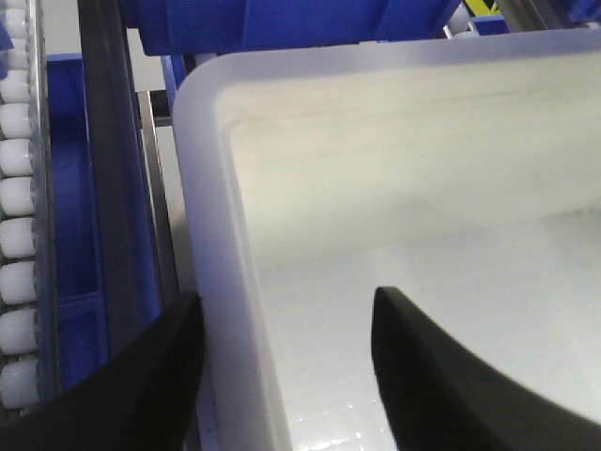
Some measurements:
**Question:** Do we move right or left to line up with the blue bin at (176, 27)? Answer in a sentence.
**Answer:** In the photo, the blue bin at (176, 27) is found to the left of the gripper.

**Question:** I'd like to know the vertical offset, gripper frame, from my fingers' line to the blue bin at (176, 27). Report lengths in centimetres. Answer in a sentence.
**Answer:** Viewed through the wrist-mounted camera, the blue bin at (176, 27) is displaced vertically from the gripper's boresight by 6.6 cm up.

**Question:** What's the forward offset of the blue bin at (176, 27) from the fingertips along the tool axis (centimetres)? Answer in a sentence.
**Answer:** The along-axis distance from the fingertips to the blue bin at (176, 27) works out to 35.2 cm.

